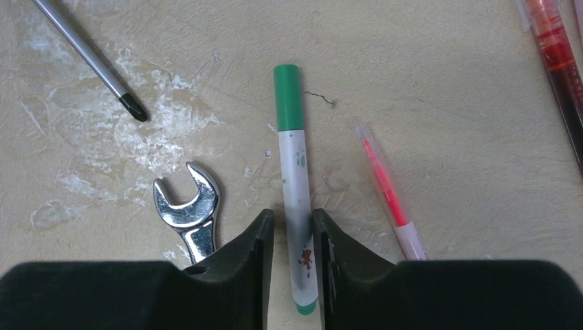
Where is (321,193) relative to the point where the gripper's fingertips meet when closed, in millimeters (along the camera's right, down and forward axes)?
(14, -14, 3)

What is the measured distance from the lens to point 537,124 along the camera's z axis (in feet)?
0.474

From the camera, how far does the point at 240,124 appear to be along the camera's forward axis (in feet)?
0.487

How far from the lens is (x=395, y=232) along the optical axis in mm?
148

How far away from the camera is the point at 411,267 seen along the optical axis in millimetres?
35

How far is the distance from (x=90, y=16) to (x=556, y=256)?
26.3 centimetres

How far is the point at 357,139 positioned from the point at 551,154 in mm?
97

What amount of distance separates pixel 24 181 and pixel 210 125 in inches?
4.09

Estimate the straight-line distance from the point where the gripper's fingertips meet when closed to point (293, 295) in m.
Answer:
0.039

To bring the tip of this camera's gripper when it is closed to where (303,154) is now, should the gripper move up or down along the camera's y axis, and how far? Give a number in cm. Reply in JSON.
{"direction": "up", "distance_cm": 3.3}

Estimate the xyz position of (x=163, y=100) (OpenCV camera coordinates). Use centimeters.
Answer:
(-6.6, -3.4, 14.8)

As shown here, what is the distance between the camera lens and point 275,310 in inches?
6.27

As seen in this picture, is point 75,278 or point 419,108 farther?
point 419,108

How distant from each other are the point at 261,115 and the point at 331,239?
0.244ft

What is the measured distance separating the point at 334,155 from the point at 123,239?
0.120 m

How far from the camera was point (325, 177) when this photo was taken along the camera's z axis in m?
0.150

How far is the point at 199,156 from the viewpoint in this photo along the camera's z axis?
0.151 meters

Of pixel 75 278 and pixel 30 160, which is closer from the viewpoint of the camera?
pixel 75 278

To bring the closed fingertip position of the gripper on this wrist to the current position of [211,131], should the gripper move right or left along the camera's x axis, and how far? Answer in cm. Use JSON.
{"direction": "left", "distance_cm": 4.1}

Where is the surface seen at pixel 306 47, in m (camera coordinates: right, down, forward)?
(0.005, -0.059, 0.143)

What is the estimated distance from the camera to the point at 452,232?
0.152 m

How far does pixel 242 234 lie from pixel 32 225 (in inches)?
5.18

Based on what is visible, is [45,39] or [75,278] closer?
[75,278]

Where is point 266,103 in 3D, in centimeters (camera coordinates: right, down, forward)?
(-1.5, -3.2, 14.7)

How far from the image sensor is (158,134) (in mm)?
150
